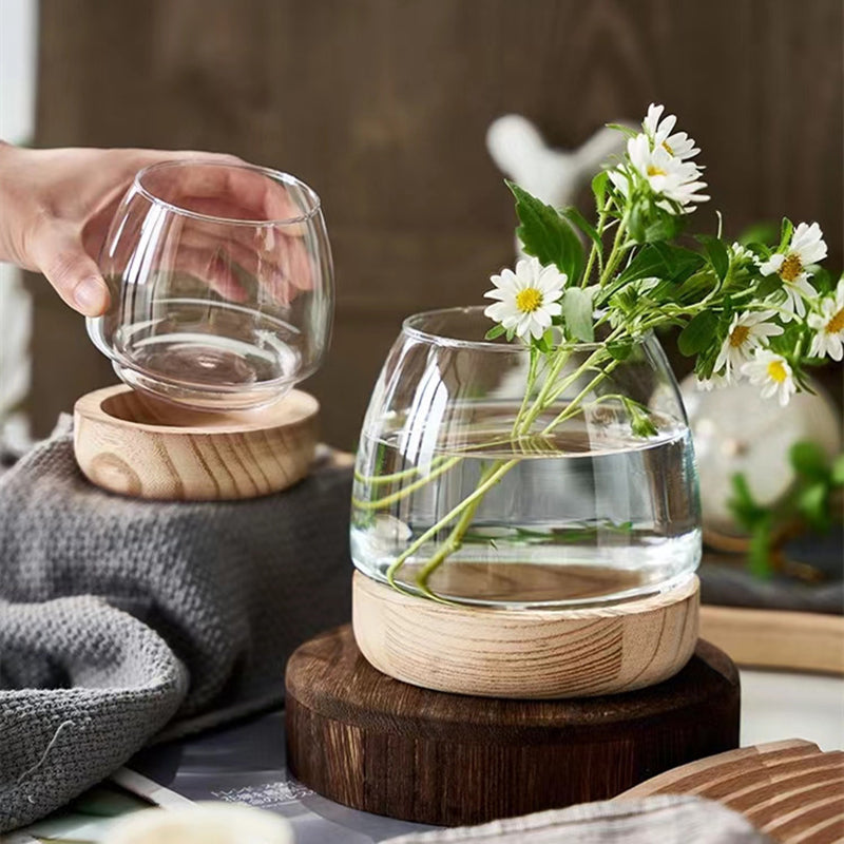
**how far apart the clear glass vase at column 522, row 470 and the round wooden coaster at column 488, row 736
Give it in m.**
0.105

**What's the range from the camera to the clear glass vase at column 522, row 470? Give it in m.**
0.823

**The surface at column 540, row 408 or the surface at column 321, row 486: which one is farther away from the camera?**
surface at column 321, row 486

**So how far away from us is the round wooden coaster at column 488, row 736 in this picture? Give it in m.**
0.812

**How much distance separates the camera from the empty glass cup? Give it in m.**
0.873

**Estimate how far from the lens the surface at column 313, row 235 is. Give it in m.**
0.896

